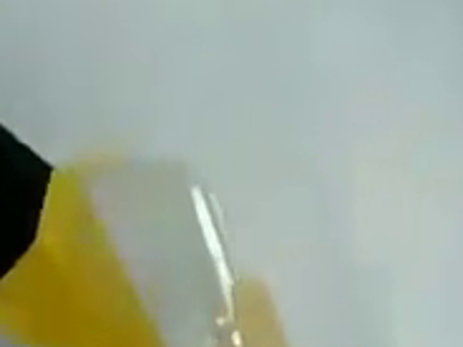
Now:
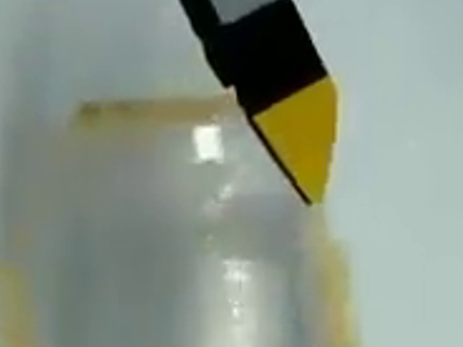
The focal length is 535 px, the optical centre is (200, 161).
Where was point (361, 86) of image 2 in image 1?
[322, 118]
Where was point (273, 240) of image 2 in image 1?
[236, 301]
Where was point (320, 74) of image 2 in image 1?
moved
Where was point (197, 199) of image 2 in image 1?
[151, 268]
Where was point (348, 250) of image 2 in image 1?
[324, 301]
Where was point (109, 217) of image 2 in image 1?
hidden
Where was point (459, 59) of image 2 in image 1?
[430, 67]
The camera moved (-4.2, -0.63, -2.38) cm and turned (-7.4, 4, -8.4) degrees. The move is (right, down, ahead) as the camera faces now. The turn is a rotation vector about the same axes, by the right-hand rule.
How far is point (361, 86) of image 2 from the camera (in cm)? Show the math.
In image 1: (322, 118)
Lens distortion: too large to triangulate
Depth by eye: about 28.9 cm
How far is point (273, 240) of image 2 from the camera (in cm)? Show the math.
In image 1: (236, 301)
Lens distortion: too large to triangulate
Depth by eye: about 25.4 cm
